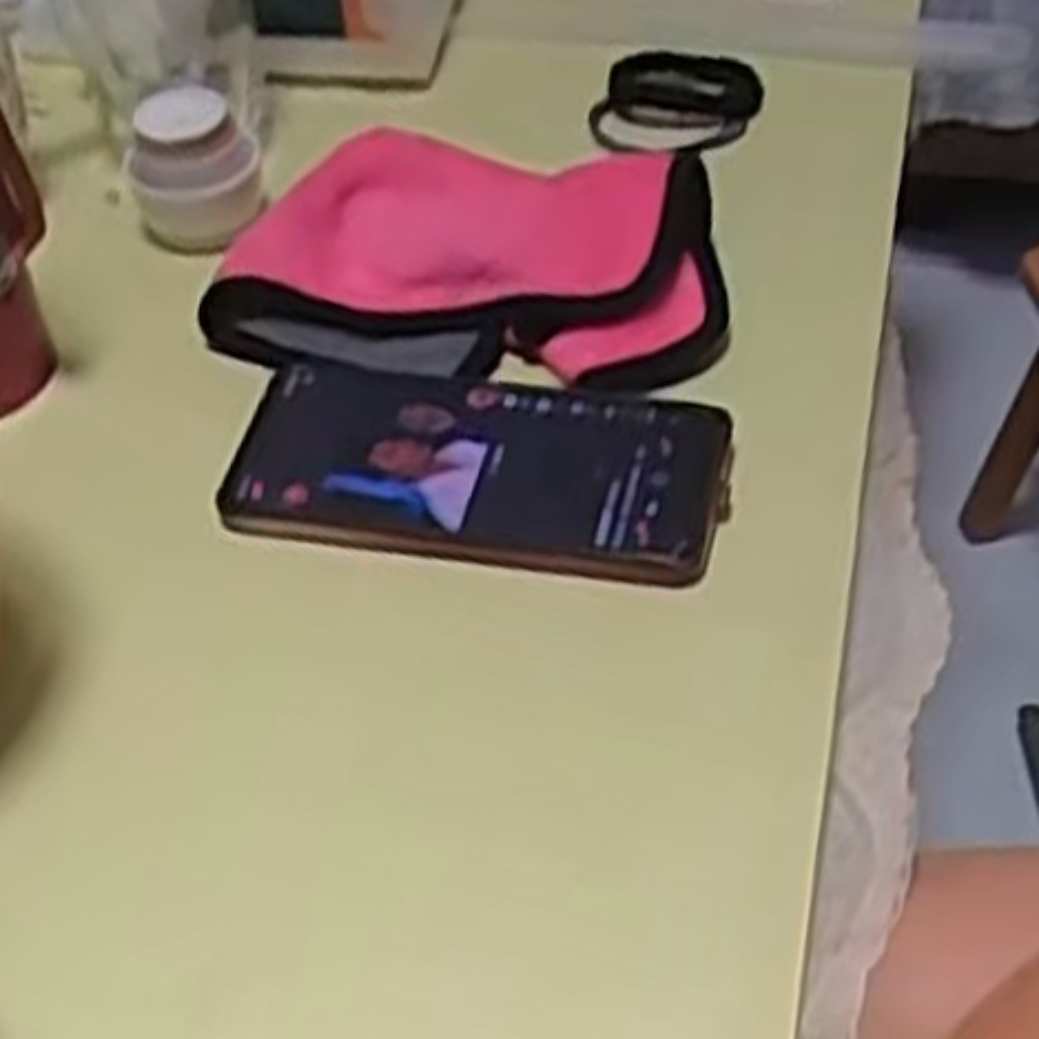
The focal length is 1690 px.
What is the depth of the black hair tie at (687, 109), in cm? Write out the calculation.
Endpoints: (590, 107), (760, 112)
Physical size ≈ 7.4 cm
Size in the image = √((760 - 590)² + (112 - 107)²) = 170 px
Distance = focal length · physical size / size in the image = 1690 · 7.4 / 170 = 73.6 cm
